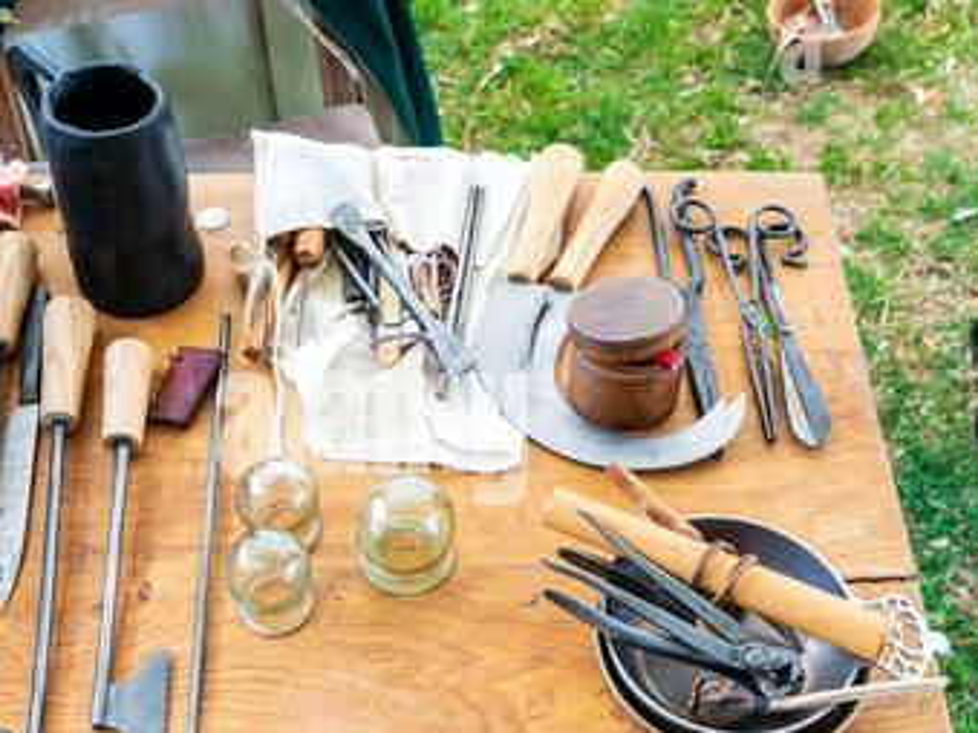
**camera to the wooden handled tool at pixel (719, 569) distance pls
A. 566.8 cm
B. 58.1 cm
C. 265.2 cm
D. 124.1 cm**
D. 124.1 cm

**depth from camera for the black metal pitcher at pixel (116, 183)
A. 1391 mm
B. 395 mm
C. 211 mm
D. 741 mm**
A. 1391 mm

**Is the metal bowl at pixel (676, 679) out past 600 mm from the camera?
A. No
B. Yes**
B. Yes

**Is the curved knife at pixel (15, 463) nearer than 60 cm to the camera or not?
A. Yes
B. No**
B. No

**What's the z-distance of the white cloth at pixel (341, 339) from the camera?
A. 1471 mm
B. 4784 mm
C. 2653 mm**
A. 1471 mm

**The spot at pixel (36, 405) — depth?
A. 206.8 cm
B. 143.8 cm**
B. 143.8 cm

